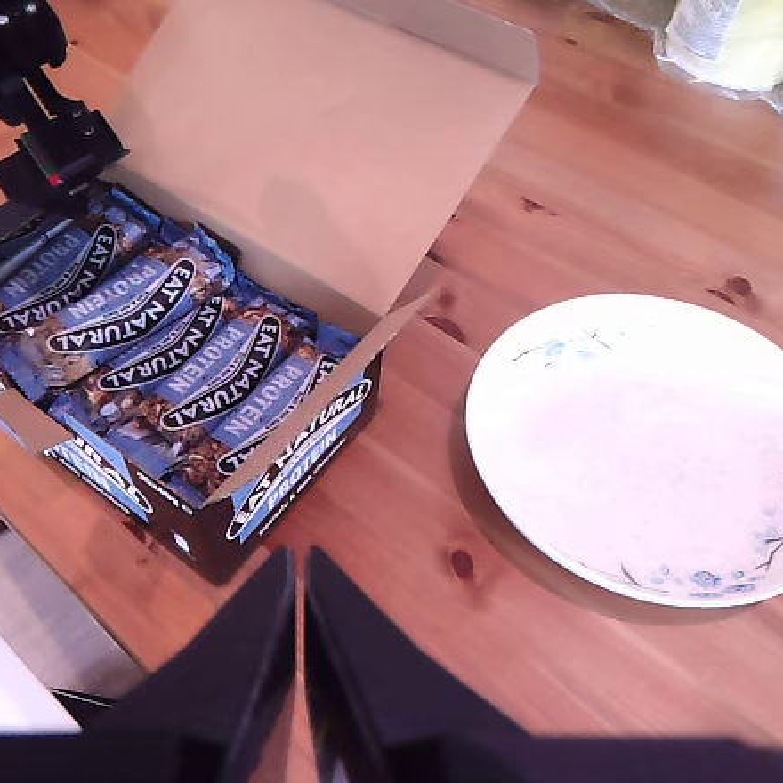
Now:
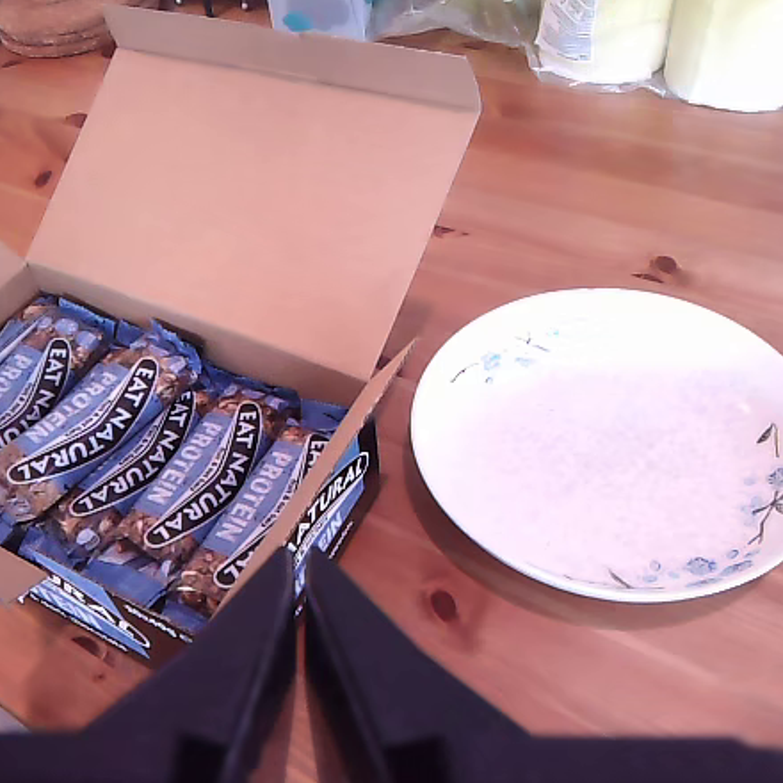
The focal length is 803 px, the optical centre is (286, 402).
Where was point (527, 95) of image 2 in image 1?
[643, 82]
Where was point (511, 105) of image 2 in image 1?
[624, 90]
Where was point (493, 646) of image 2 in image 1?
[501, 610]
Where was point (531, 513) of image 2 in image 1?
[561, 499]
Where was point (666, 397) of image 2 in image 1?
[711, 417]
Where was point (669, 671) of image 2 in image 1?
[655, 665]
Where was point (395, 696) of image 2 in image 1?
on the gripper
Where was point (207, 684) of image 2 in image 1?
on the gripper
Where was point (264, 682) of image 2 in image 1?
on the gripper
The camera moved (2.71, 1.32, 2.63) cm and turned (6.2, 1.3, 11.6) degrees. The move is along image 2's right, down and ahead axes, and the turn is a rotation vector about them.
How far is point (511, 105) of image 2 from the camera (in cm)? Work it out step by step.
Match in image 1: (624, 90)
Lens distortion: small
Corrected for the turn = (624, 90) rotated by (-6.2, -1.3, -11.6) degrees = (533, 132)
Parallax in y = 132 - 105 = 27 px
Pixels from centre = 132 - 402 = -270 px
Depth = (focal length · move down - pixels from centre · move ahead) / parallax = (803 · 1.32 - (-270) · 2.63) / 27 = (1059.96 - (-710.1)) / 27 = 1770.06 / 27 = 65.6 cm
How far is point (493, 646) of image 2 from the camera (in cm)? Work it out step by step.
Match in image 1: (501, 610)
Lens distortion: small
Corrected for the turn = (501, 610) rotated by (-6.2, -1.3, -11.6) degrees = (535, 656)
Parallax in x = 535 - 493 = 42 px
Pixels from centre = 535 - 286 = 249 px
Depth = (focal length · move right - pixels from centre · move ahead) / parallax = (803 · 2.71 - 249 · 2.63) / 42 = (2176.13 - 654.87) / 42 = 1521.26 / 42 = 36.2 cm
